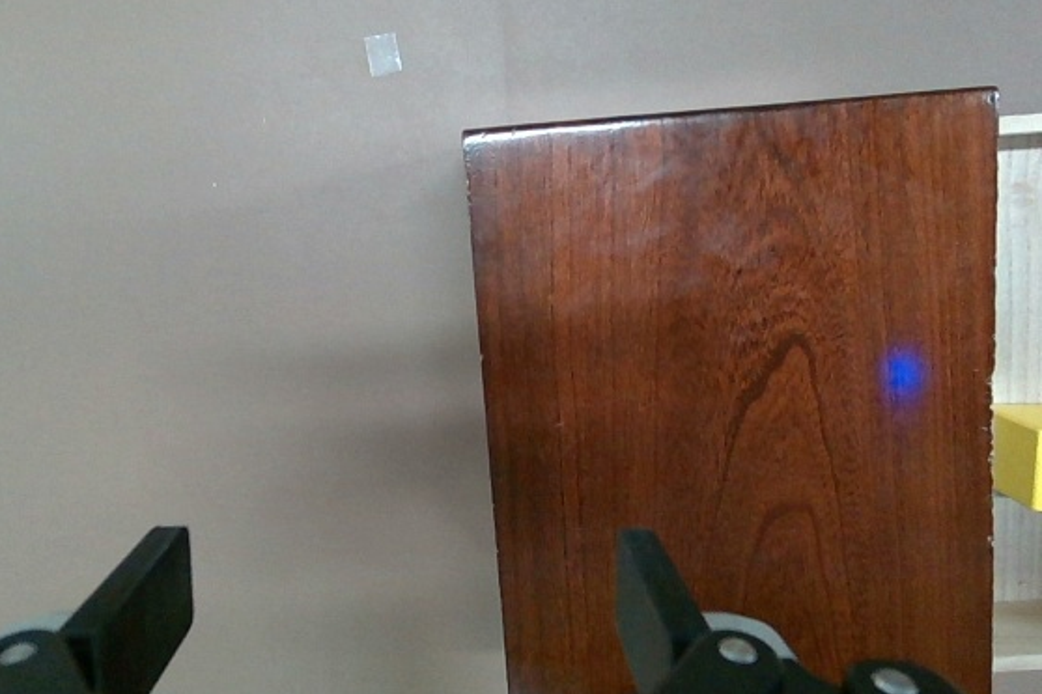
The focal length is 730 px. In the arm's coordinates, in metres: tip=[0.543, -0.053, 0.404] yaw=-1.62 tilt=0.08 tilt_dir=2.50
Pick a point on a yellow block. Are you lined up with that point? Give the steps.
Yellow block: at (1014, 422)
Spot straight below the gripper: (460, 272)
Offset right in the picture: about 0.328 m
Offset up in the picture: about -0.073 m
Picture right, in the arm's axes = (cos(yaw), sin(yaw)) = (cos(-1.62), sin(-1.62)) = (-0.049, -0.999)
Picture up, in the arm's axes = (-sin(yaw), cos(yaw)) = (0.999, -0.049)
Move = offset right * picture right + offset up * picture up = 0.328 * (-0.049, -0.999) + (-0.073) * (0.999, -0.049) = (-0.089, -0.324) m
Target = tip + move = (0.543, -0.053) + (-0.089, -0.324) = (0.454, -0.377) m
Length of the move = sqrt((-0.089)^2 + (-0.324)^2) = 0.336 m
Lined up (within 0.02 m)? 0.336 >= 0.02, so no
